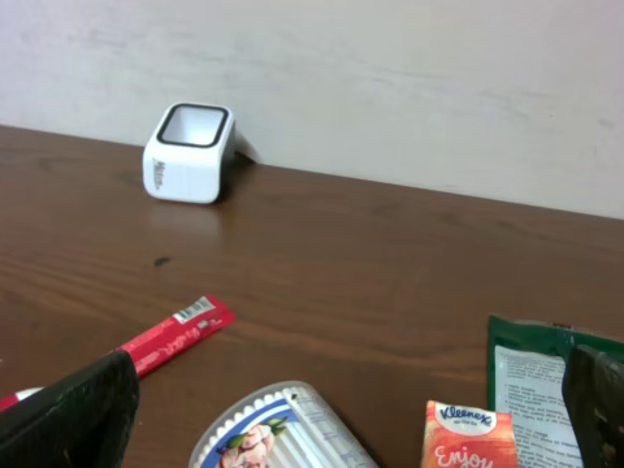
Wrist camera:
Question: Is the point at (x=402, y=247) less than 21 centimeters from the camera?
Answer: No

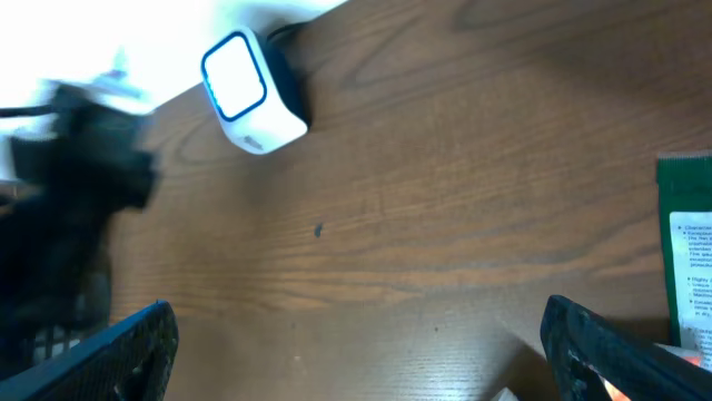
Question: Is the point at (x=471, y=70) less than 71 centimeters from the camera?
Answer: Yes

